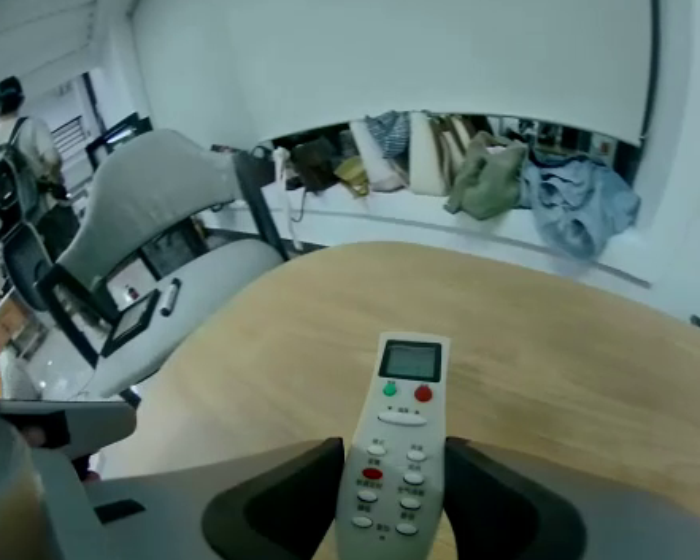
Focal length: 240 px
**Question:** What depth does the camera see the remote at x=403, y=386 at?
**Answer:** 10.3 centimetres.

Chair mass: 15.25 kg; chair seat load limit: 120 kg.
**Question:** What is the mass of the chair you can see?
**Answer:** 15.25 kg

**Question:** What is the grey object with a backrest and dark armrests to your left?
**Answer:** A chair

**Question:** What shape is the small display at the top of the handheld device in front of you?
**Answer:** Rectangular

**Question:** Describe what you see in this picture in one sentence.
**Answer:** A white remote control is held between two dark gripper fingers above a light wooden table, with a grey chair on the left, a person wearing a backpack in the background, and clothes piled on a white ledge behind.

